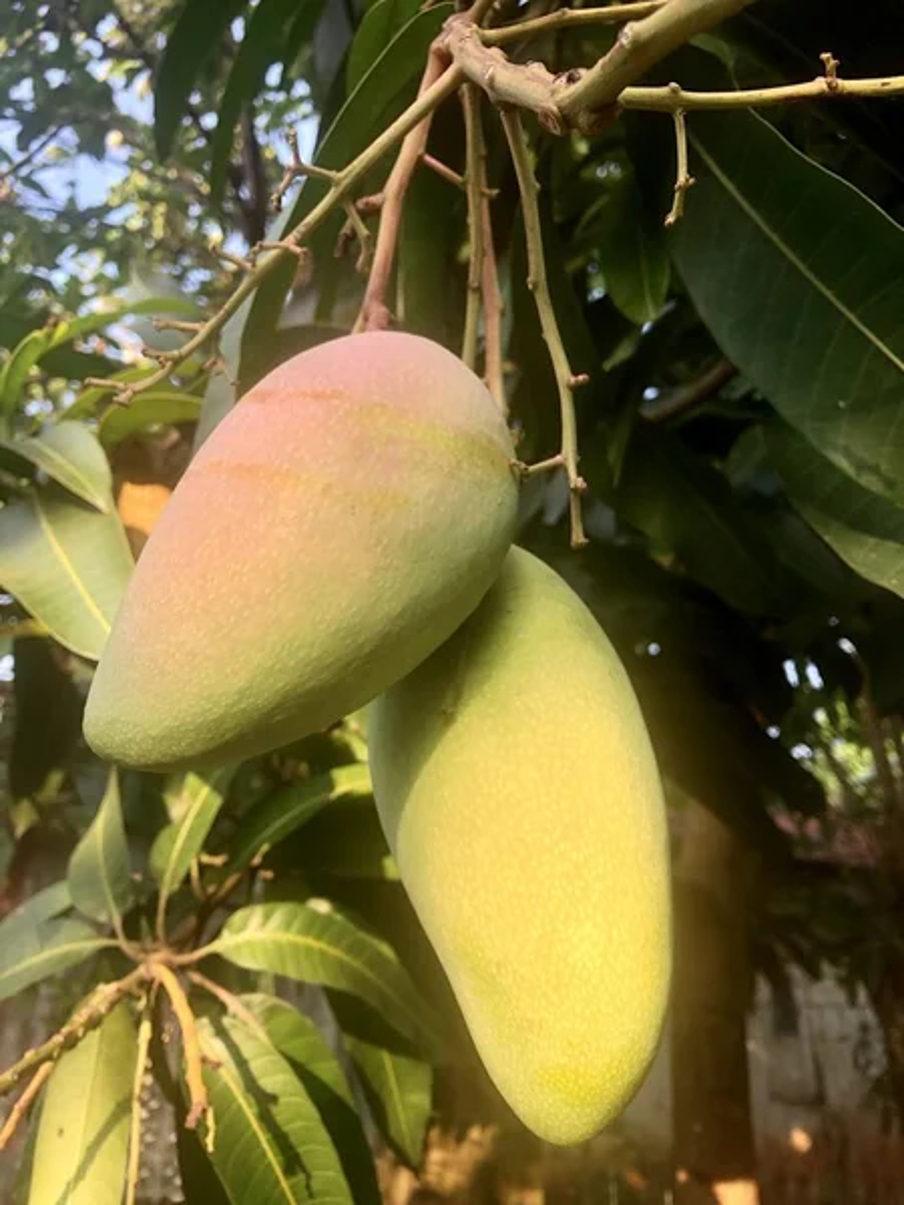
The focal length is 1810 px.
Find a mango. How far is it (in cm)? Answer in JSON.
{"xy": [533, 846], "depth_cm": 40.4}
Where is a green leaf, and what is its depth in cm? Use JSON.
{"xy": [324, 958], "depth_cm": 63.2}
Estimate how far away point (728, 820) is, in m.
0.729
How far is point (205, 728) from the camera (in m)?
0.388
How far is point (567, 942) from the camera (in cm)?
39.9
